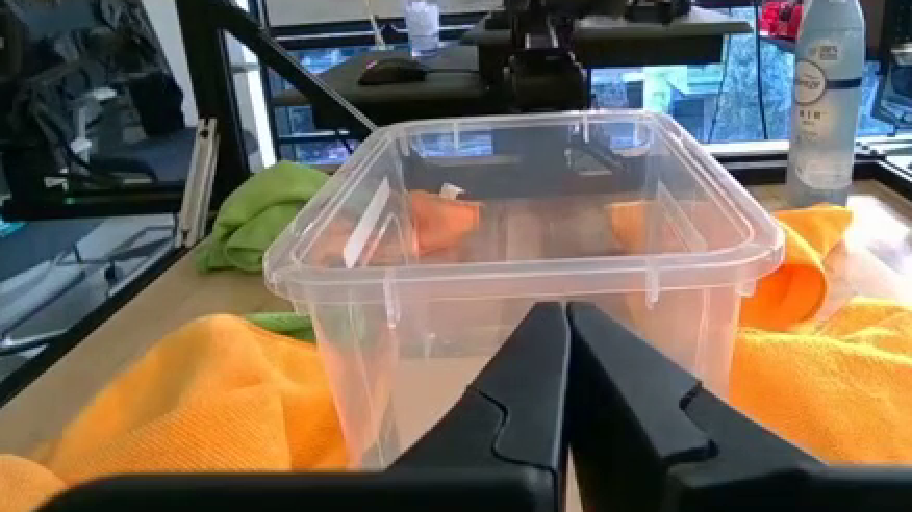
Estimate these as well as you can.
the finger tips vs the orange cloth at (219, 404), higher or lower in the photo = Higher.
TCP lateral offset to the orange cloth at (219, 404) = Left: 136 mm.
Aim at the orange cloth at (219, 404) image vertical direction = Down.
